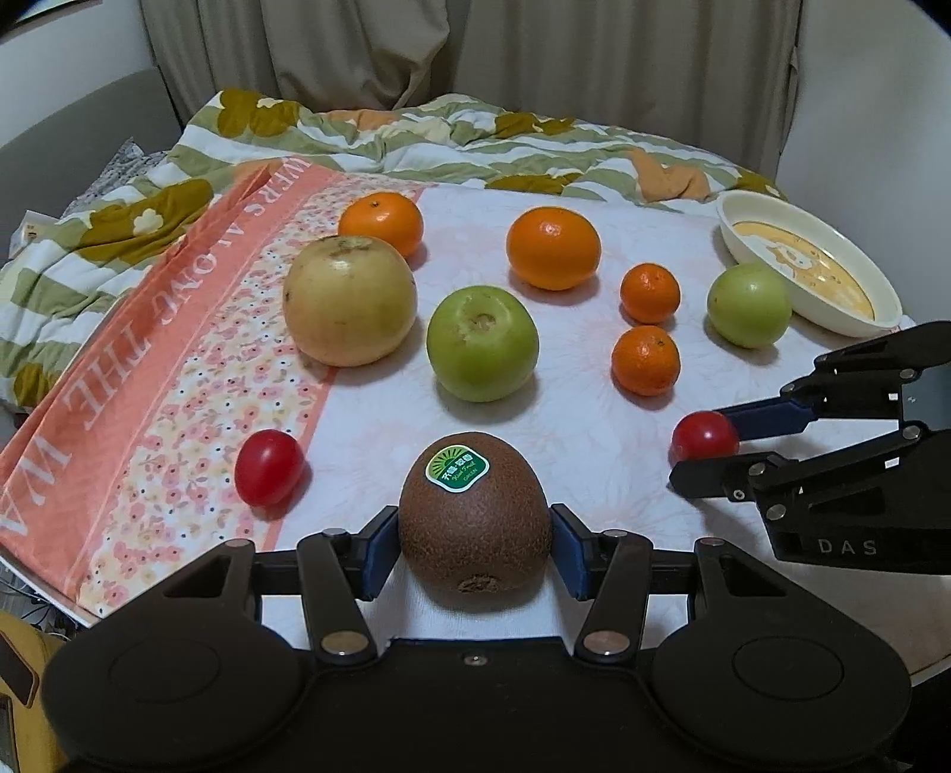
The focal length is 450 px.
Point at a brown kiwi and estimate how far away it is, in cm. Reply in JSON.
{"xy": [474, 525], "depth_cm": 12.9}
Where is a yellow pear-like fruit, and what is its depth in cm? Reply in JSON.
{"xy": [349, 300], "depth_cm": 19.5}
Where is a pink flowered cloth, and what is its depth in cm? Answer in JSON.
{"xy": [148, 332], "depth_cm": 24.4}
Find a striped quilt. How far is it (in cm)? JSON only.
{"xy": [415, 142], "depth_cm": 82.4}
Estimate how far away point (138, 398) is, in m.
0.215
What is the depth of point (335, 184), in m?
0.400
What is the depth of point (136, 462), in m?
0.189
